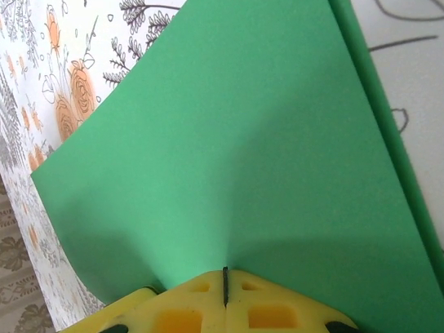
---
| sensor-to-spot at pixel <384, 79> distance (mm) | 49 |
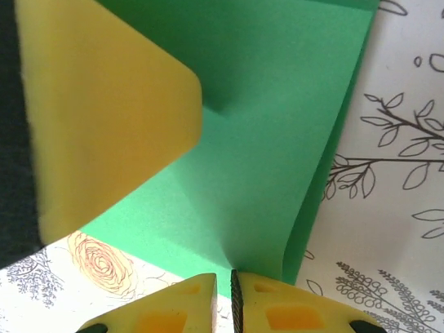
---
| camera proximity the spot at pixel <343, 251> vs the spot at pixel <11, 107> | spot at pixel <11, 107> |
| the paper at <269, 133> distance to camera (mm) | 78 |
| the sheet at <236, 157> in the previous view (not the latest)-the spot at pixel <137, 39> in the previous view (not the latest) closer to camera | sheet at <236, 157> in the previous view (not the latest) |
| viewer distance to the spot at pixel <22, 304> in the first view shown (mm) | 615 |
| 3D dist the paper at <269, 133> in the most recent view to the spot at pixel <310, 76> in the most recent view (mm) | 16 |
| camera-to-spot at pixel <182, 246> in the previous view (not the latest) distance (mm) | 110 |
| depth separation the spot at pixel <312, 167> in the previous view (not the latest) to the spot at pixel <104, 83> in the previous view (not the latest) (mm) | 65 |
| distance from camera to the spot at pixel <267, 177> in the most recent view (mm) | 83 |
